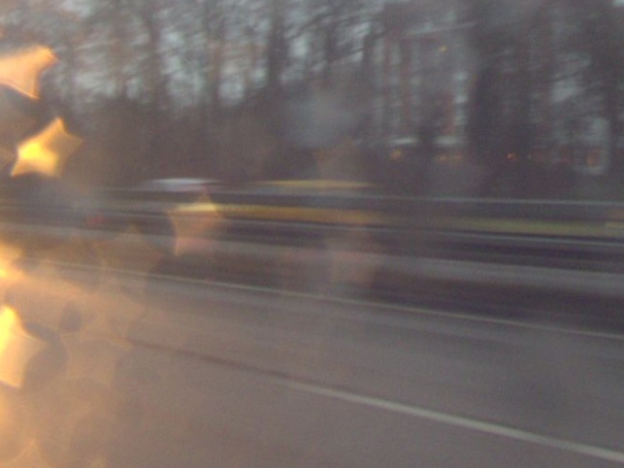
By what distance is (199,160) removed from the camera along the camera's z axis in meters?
56.9

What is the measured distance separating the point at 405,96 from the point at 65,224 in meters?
30.2

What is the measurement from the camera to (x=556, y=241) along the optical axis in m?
10.6

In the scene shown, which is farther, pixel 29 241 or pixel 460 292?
pixel 29 241

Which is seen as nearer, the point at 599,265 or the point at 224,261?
the point at 599,265

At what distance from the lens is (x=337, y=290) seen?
1250cm

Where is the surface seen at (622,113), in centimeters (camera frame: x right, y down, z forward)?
(1154, -434, 3492)

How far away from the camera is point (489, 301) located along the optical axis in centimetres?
1090

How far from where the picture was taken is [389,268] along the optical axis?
42.5 ft

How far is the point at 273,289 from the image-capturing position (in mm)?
12590

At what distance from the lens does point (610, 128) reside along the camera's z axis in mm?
35107

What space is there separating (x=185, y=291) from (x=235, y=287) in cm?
67

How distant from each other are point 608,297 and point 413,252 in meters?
2.63

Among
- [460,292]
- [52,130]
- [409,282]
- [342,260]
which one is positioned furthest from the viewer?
[52,130]

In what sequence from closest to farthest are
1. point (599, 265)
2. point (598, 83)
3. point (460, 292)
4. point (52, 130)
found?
1. point (599, 265)
2. point (460, 292)
3. point (598, 83)
4. point (52, 130)

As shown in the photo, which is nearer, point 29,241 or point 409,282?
point 409,282

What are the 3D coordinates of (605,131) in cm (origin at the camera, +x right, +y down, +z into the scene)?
(1102, -371, 3540)

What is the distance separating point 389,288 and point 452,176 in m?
23.5

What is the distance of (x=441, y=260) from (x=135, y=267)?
5.81m

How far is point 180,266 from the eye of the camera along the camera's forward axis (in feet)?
49.5

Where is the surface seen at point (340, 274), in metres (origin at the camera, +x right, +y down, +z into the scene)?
(0.39, 0.49, 12.65)

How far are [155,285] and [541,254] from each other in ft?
16.7

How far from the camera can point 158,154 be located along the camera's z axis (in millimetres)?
60105
